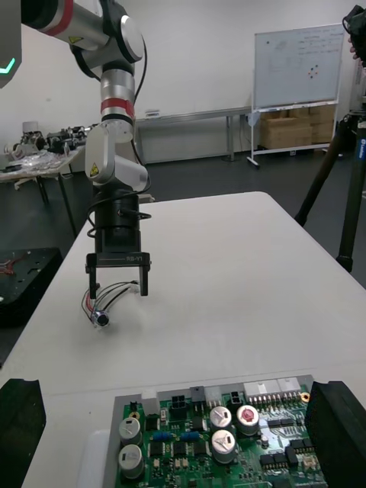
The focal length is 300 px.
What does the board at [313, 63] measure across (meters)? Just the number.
1.078

